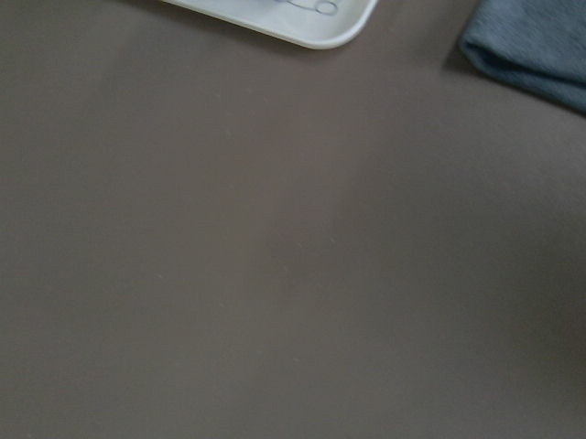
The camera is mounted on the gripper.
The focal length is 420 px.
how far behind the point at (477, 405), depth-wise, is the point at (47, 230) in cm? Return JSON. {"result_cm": 9.9}
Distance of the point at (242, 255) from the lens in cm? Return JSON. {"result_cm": 30.4}
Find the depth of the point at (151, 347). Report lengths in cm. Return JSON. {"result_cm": 29.9}
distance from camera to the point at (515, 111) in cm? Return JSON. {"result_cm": 29.0}
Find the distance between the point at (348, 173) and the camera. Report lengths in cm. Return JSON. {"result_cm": 30.3}
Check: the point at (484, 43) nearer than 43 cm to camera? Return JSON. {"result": true}
